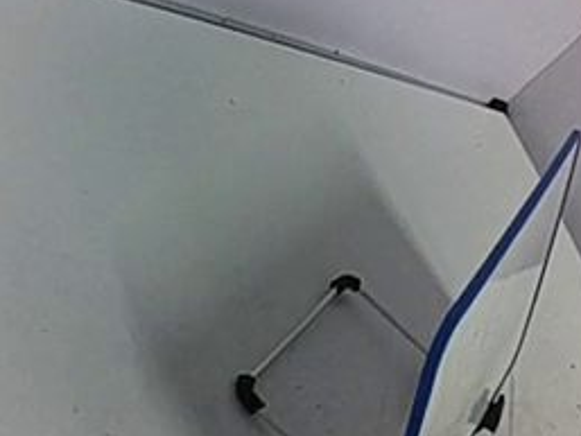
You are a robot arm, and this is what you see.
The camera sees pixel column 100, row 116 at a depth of 55 cm.
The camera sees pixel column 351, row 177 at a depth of 69 cm.
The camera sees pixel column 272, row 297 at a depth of 55 cm.
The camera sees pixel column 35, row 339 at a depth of 41 cm.
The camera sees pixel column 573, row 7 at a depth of 89 cm.
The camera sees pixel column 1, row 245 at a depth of 44 cm.
